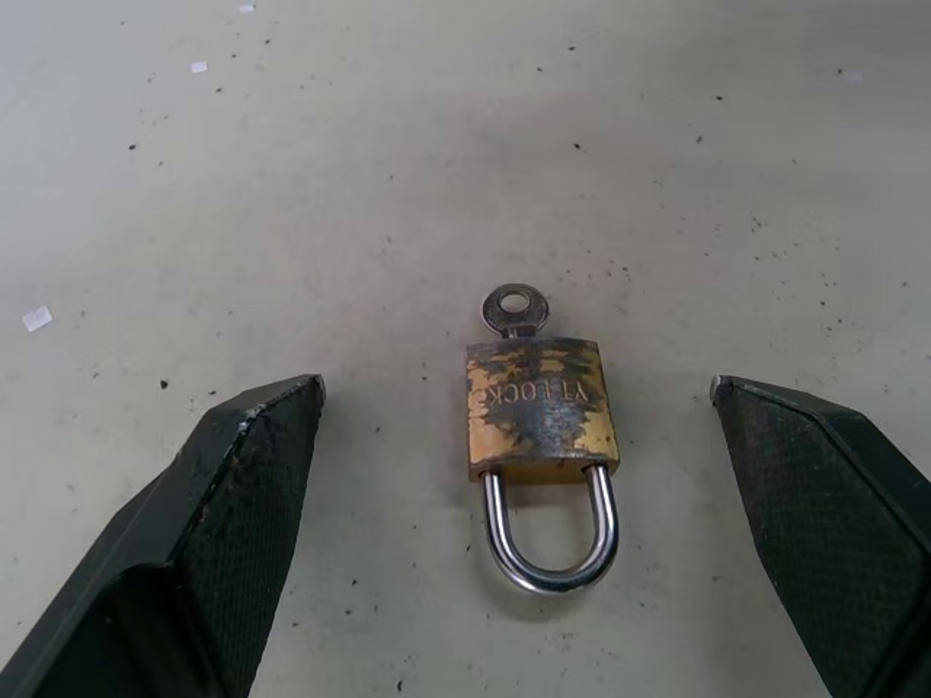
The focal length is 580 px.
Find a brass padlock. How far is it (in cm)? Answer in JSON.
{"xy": [541, 429], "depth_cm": 9.0}
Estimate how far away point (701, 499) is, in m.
0.092
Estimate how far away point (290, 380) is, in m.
0.101
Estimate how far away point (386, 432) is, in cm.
9.8
